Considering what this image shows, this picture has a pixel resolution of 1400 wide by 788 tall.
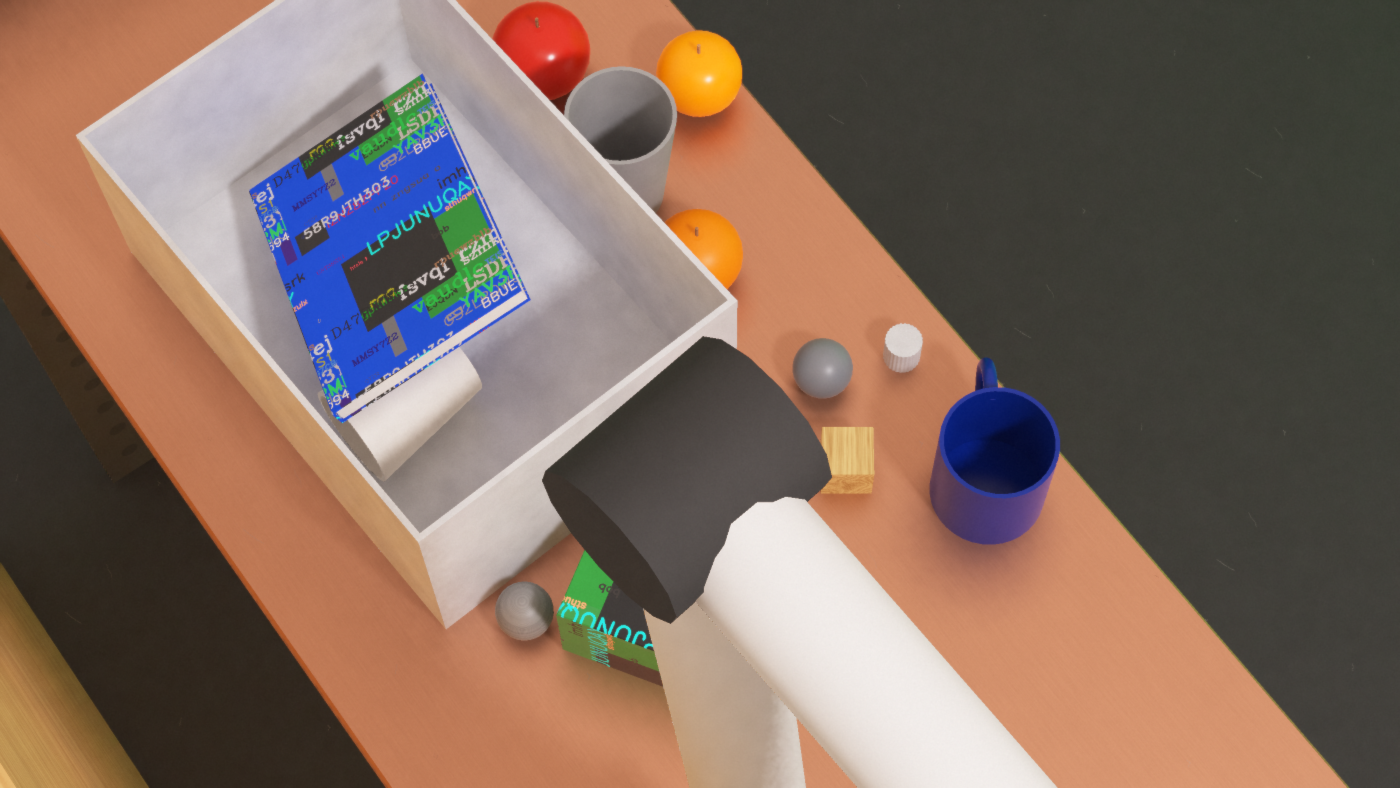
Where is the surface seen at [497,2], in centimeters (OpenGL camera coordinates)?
(-15.5, 30.0, -191.6)

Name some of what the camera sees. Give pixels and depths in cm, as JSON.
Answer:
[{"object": "cap", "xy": [902, 348], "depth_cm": 176.6}, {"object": "book", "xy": [386, 248], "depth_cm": 172.5}]

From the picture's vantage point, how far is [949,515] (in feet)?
5.635

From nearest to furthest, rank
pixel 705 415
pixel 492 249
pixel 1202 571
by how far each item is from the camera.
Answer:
pixel 705 415
pixel 492 249
pixel 1202 571

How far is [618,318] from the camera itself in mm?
1803

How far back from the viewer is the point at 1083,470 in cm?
273.2

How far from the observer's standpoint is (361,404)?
168.3 cm

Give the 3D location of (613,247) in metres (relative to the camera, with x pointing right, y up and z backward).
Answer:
(-0.061, 0.103, -1.764)

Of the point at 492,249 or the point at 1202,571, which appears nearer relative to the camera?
the point at 492,249

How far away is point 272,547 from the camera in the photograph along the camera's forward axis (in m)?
1.737

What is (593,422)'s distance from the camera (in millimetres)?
1609

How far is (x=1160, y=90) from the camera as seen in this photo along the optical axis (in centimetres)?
292.5

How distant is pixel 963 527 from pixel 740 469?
814mm

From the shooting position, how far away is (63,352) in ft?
8.059

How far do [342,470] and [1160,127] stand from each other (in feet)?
5.010

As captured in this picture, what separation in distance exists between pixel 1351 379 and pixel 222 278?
4.710 feet

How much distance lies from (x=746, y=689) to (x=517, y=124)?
0.776m

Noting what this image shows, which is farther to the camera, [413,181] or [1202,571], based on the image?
[1202,571]
